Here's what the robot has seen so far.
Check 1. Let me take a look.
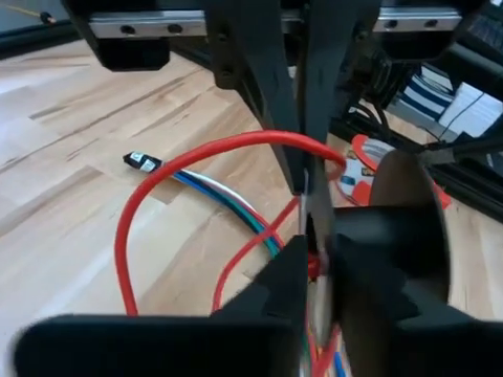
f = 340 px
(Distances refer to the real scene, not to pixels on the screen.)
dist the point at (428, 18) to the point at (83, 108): 365 millimetres.
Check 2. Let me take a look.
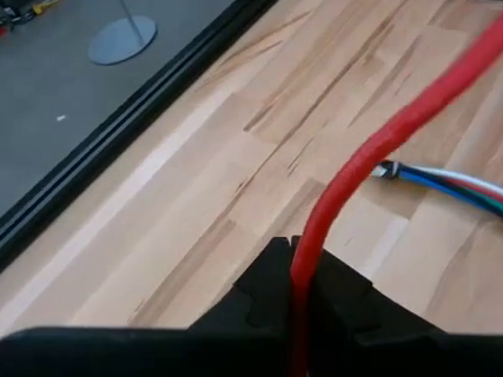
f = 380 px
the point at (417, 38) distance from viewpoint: 394 millimetres.
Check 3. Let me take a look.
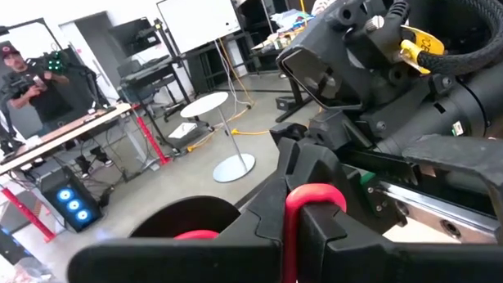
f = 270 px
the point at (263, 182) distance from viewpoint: 2112 millimetres.
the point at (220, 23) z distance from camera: 4652 millimetres.
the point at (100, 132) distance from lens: 3212 millimetres.
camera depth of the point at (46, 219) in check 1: 286 millimetres.
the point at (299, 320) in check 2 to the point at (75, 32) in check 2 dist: 2684 millimetres.
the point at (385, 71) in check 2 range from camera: 379 millimetres.
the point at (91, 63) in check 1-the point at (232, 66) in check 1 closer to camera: The point at (232, 66) in check 1.
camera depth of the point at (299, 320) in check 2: 86 millimetres.
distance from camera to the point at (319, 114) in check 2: 365 millimetres.
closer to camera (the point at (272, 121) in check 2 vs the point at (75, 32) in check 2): The point at (272, 121) in check 2.
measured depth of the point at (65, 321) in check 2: 303 millimetres.
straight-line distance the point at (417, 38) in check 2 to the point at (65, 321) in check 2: 424 millimetres.
